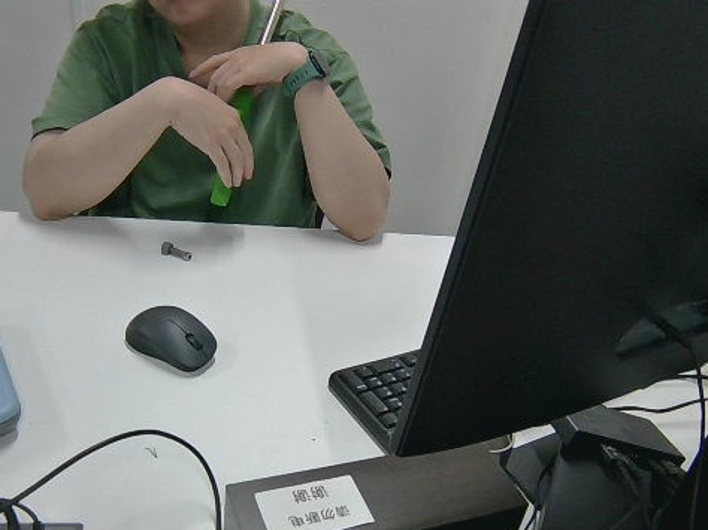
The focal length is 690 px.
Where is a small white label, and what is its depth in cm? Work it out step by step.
Pixel: (323, 506)
Edges: (263, 518), (362, 498)
Span in pixels = √((362 - 263)² + (518 - 498)²) = 101 px
True span ≈ 7.8 cm
Distance = focal length × true span / span in pixels = 690 × 7.8 / 101 = 53.3 cm
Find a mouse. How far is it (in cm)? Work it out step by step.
Pixel: (166, 335)
Edges: (134, 318), (214, 354)
Span in pixels = √((214 - 134)² + (354 - 318)²) = 88 px
True span ≈ 9.7 cm
Distance = focal length × true span / span in pixels = 690 × 9.7 / 88 = 76.1 cm
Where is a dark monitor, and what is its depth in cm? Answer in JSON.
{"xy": [634, 235], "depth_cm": 42.7}
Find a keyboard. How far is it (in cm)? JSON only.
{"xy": [372, 388], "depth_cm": 72.0}
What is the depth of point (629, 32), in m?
0.323
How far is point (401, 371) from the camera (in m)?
0.753
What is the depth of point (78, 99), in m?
0.961
